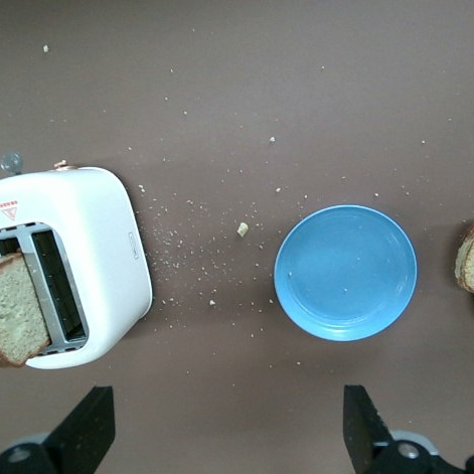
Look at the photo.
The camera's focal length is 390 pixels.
Looking at this frame, should the TCP go left to align with the slice near (2, 311)?
Yes
Give the horizontal offset in the image from the fingertips to the toaster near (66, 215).
188 mm left
How should the TCP move vertically in its camera image, up or down, to point straight at the toaster?
Up
Teleop check — nudging the hand 340 mm forward, would it still be short of the slice near (2, 311)?
No
How far back from the lens is the toaster?
408 mm
